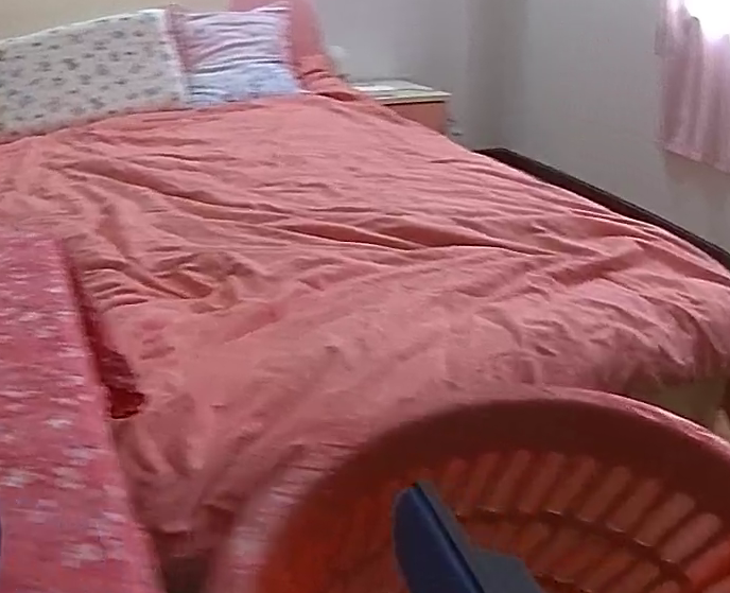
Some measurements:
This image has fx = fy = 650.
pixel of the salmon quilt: <363, 255>
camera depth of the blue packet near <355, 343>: blue packet not visible
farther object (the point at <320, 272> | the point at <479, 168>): the point at <479, 168>
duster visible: no
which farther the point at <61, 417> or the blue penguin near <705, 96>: no blue penguin in this image
